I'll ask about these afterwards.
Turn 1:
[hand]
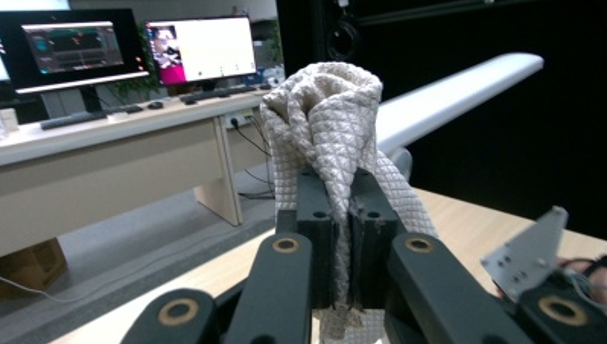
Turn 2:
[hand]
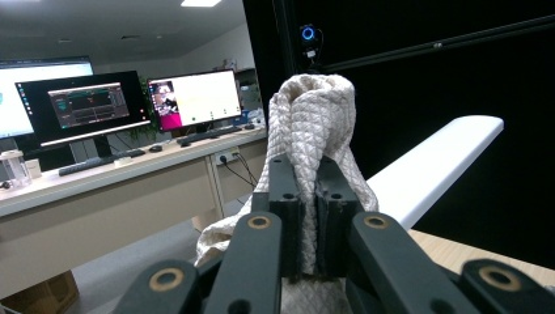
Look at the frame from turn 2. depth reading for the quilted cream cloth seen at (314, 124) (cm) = 10
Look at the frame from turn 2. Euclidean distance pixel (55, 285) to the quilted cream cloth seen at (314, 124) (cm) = 197
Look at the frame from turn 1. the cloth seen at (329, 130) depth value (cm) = 10
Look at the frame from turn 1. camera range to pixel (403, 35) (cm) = 134
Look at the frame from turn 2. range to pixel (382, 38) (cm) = 121
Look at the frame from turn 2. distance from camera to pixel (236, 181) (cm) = 186
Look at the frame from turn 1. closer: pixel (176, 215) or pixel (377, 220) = pixel (377, 220)
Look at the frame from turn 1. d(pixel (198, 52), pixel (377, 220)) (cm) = 208
